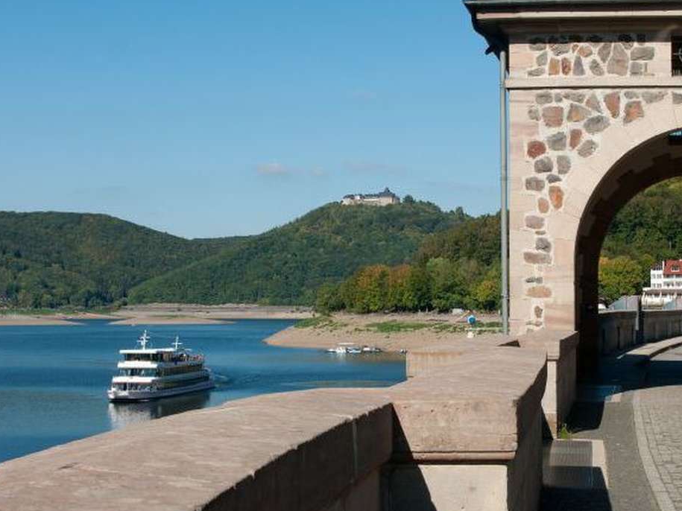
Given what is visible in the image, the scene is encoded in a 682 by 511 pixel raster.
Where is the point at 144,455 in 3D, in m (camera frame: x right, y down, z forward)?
(-0.45, 0.46, 2.99)

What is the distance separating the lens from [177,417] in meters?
4.10

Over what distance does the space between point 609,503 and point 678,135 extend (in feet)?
42.0

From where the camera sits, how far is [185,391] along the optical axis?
78.6 m

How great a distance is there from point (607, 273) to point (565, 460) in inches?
2477

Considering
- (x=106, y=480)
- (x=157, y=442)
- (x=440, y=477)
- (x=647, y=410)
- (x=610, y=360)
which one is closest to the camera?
(x=106, y=480)

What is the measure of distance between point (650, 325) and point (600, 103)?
918 inches

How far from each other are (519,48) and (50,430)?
128 ft

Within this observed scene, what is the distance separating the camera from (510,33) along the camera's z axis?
16979 mm

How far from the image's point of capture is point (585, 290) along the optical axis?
24.2 m

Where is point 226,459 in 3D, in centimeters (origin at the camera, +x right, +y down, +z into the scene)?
(-26, 47, 299)

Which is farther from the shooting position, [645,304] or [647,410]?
[645,304]

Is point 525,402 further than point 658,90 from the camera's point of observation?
No

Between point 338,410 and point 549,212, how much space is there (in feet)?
44.0

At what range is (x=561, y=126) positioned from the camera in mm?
17125

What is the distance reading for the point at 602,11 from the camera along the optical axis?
16718 millimetres

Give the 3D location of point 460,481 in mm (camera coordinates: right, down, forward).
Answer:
(437, 829, 4752)

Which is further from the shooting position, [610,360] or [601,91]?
[610,360]

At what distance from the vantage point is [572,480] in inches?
415

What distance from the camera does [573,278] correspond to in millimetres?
17164

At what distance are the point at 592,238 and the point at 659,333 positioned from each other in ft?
59.4

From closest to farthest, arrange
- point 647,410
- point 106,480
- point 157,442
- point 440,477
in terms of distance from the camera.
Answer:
1. point 106,480
2. point 157,442
3. point 440,477
4. point 647,410

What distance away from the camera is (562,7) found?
16.7m
